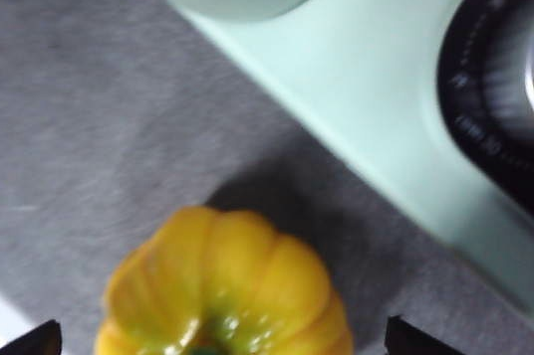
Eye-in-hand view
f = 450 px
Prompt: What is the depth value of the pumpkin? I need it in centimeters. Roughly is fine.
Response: Close to 13 cm.

